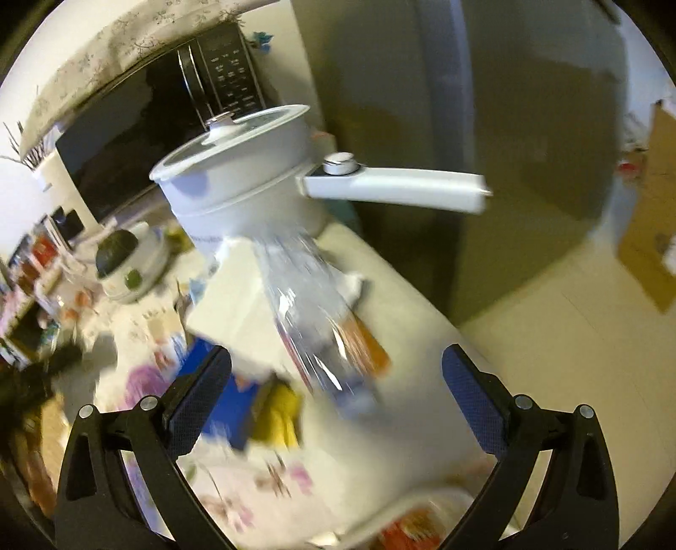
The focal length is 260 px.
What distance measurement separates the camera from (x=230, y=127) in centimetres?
27.7

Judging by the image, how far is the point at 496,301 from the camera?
50.3 centimetres

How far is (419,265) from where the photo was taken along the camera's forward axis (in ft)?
1.592

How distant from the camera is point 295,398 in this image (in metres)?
0.211

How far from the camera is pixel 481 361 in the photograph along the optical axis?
7.80 inches

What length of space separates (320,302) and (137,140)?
0.471 m

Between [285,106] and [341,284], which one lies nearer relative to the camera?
[341,284]

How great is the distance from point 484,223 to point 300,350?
11.35 inches

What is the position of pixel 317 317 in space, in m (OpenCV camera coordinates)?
(-0.018, 0.036, 0.227)

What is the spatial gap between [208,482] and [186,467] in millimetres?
32

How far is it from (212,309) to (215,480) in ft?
0.535

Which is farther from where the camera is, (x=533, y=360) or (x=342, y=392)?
(x=533, y=360)

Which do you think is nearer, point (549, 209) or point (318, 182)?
point (318, 182)

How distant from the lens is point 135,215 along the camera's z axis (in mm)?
449

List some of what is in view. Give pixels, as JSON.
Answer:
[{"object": "clear plastic bottle", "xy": [309, 314]}]

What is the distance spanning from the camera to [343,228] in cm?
37.6

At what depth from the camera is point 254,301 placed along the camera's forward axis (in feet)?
0.748

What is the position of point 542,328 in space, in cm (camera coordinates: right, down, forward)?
(49.5, 12.7, 47.7)
